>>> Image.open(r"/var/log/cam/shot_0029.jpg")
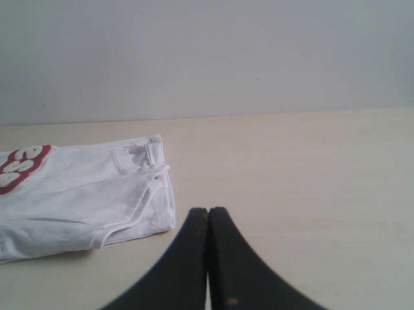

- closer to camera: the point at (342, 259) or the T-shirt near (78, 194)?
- the point at (342, 259)
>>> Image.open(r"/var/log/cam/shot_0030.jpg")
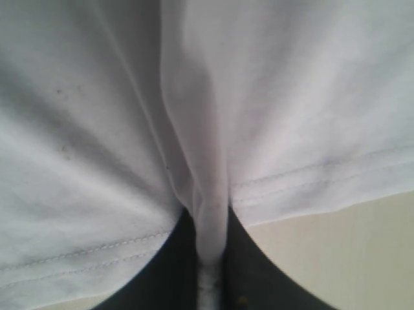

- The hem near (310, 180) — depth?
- 0.131 m
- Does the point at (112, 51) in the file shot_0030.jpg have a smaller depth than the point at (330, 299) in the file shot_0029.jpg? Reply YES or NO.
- YES
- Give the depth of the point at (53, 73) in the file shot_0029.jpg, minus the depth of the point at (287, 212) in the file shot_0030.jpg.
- 0.506 m
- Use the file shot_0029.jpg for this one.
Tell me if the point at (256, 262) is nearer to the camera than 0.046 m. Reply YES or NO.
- NO
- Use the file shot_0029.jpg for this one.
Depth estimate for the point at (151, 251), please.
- 0.364 m
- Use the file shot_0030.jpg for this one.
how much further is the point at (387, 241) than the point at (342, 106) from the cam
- 0.027 m
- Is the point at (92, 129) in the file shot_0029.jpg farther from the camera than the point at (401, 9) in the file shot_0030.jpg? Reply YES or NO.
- YES
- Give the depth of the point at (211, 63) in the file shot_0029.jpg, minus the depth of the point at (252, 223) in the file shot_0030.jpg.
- 0.495 m
